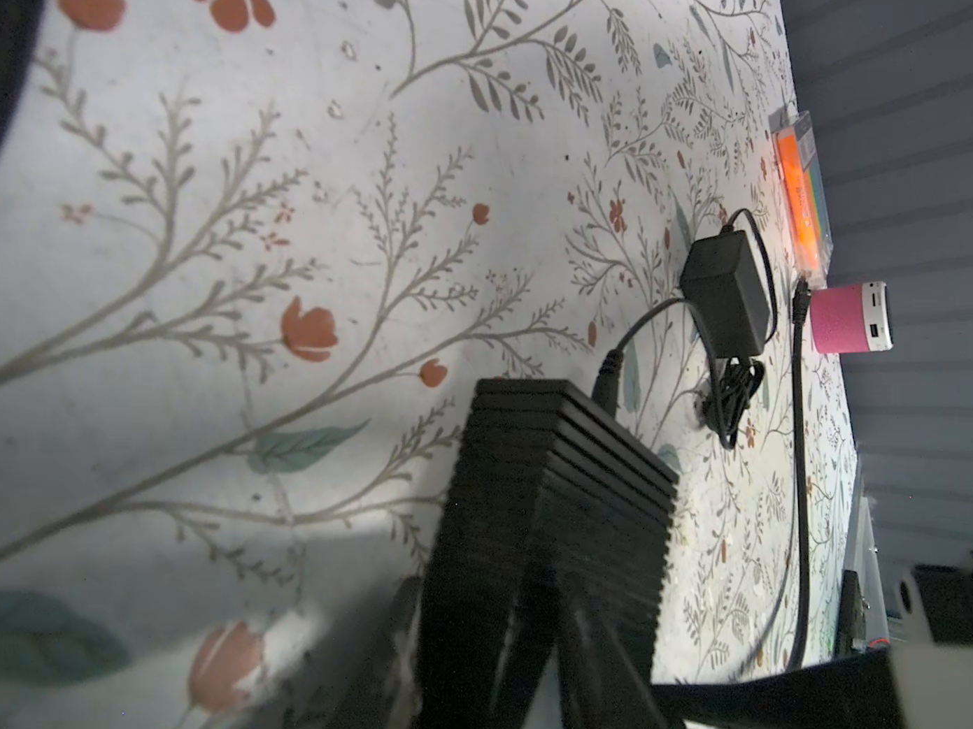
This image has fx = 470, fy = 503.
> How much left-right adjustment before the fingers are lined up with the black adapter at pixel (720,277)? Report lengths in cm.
10.9 to the right
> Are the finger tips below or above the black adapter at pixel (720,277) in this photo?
below
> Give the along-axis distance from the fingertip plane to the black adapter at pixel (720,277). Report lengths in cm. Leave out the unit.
14.2
